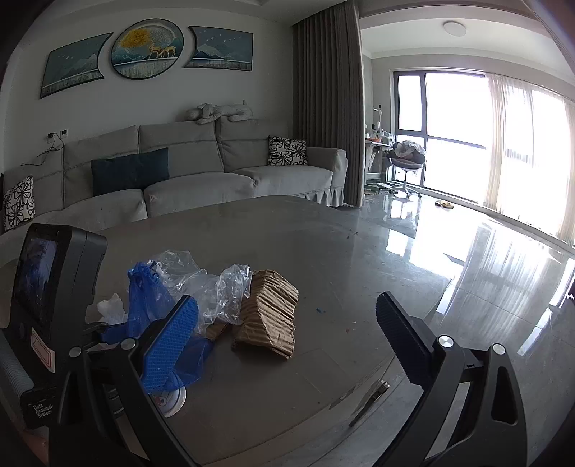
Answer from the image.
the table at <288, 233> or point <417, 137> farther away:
Point <417, 137>
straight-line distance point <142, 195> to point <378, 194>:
9.2 ft
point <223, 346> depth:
0.7 ft
